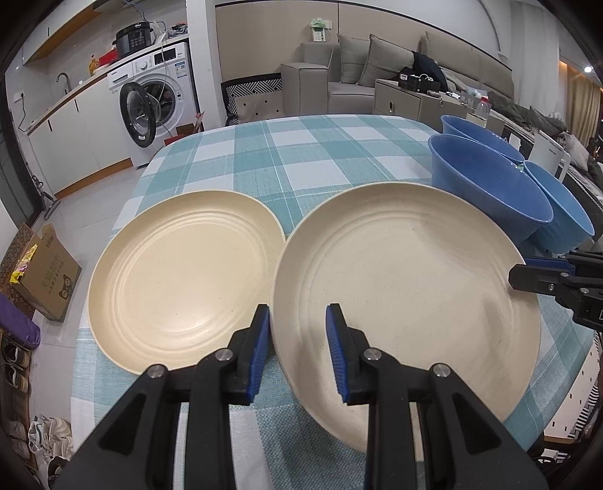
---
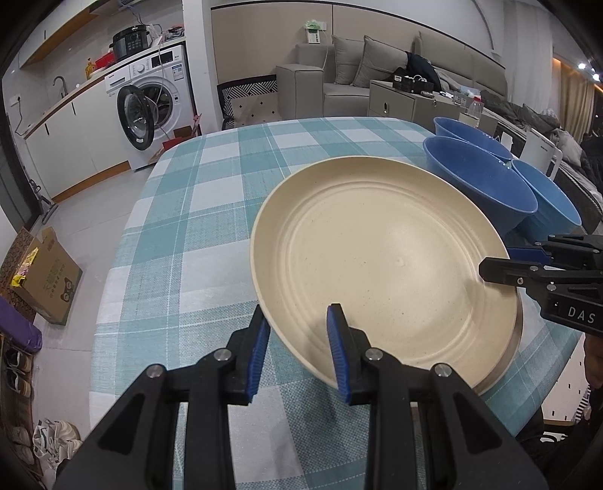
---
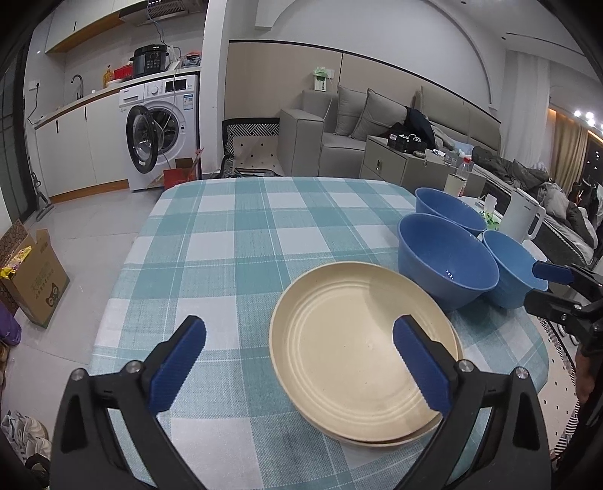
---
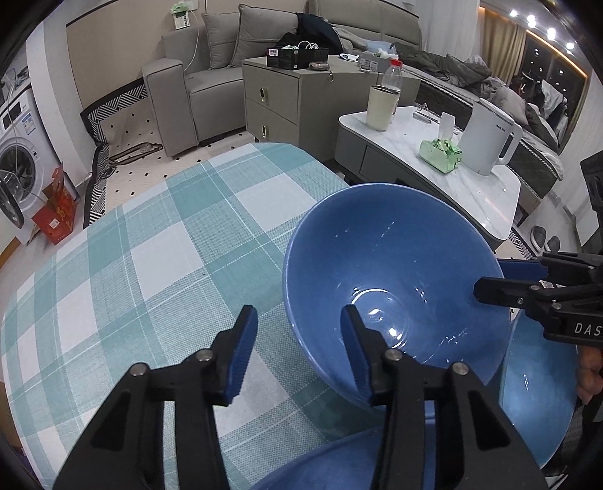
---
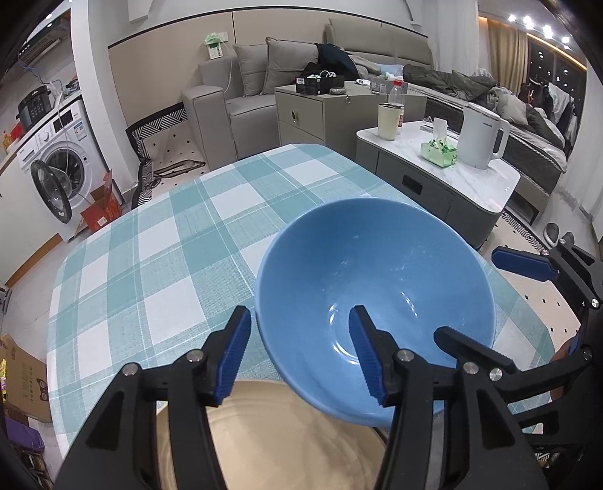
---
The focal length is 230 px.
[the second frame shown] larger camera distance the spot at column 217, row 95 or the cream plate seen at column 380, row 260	spot at column 217, row 95
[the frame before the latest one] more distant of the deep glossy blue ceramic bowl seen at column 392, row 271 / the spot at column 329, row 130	spot at column 329, row 130
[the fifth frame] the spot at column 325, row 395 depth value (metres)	0.11
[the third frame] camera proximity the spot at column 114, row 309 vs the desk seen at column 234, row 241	spot at column 114, row 309
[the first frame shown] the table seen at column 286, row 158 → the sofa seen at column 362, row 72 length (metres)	1.72
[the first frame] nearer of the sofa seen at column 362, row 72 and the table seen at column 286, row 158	table
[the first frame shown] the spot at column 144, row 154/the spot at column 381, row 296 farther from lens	spot at column 144, row 154
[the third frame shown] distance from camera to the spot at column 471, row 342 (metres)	0.24
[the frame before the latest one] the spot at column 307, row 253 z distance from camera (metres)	0.15
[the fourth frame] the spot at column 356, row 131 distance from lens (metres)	0.58
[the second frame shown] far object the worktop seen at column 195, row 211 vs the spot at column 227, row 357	worktop seen at column 195, row 211
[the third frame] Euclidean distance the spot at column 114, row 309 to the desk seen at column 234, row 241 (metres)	0.22
